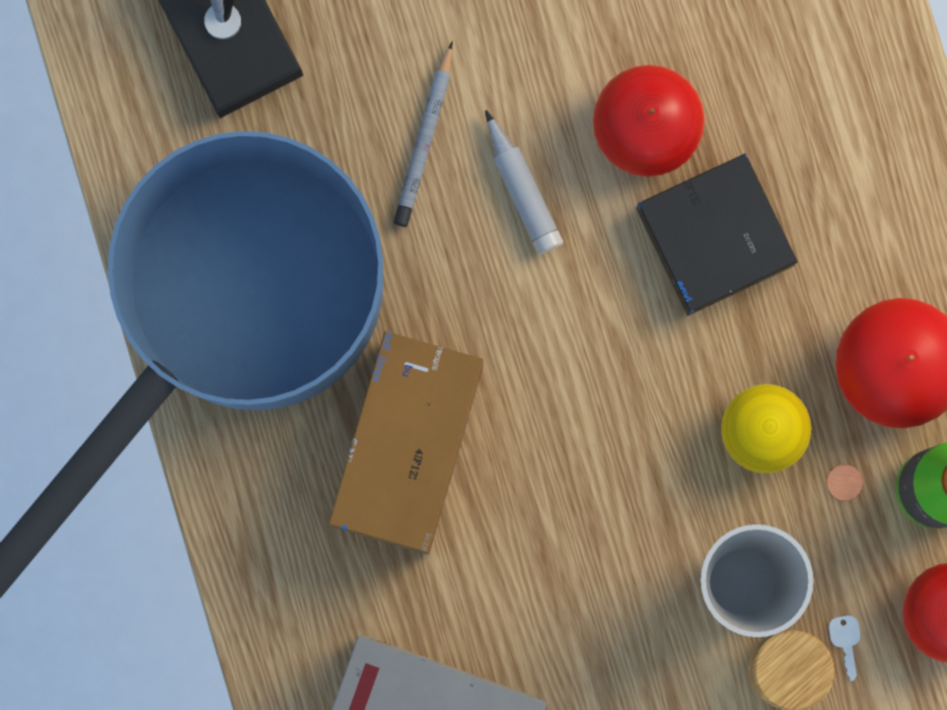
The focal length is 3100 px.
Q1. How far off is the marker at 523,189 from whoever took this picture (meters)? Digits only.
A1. 1.99

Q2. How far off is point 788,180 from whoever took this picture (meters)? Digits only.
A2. 2.01

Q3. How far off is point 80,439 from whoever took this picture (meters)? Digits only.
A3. 2.86

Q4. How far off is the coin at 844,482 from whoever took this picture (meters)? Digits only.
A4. 1.99

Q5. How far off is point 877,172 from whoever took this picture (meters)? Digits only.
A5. 2.01

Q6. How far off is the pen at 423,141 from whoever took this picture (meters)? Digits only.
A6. 2.00

